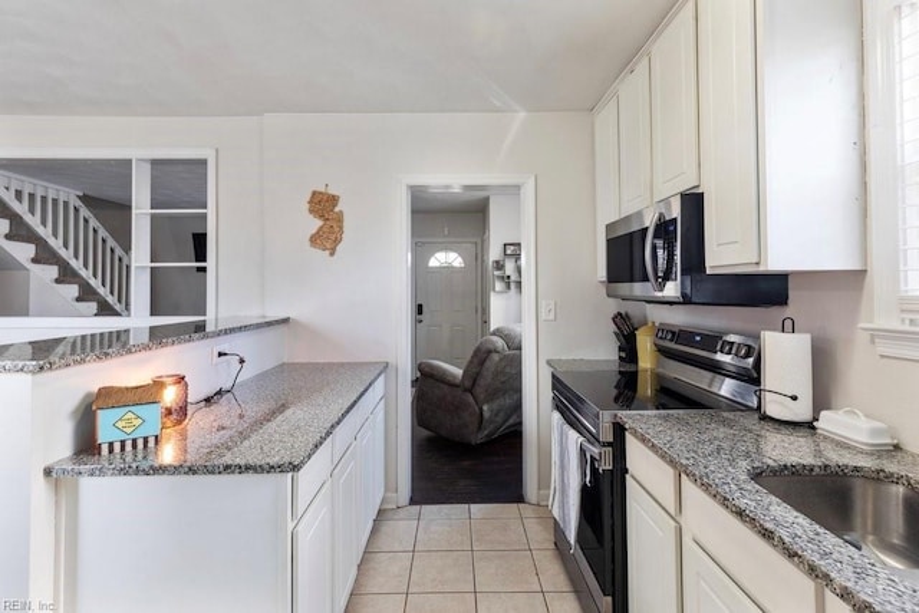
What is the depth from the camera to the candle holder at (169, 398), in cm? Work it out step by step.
Edges: (168, 374), (179, 426)
Actual span across the view ~ 16.8 cm
Apparent span = sqrt((179 - 168)**2 + (426 - 374)**2) = 53 px
Focal length ~ 460 px
Depth = focal length * actual span / apparent span = 460 * 16.8 / 53 = 145.8 cm
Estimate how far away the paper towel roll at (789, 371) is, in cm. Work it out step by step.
Edges: (787, 332), (786, 421)
Actual span across the view ~ 27.5 cm
Apparent span = sqrt((787 - 786)**2 + (421 - 332)**2) = 89 px
Depth = focal length * actual span / apparent span = 460 * 27.5 / 89 = 142.1 cm
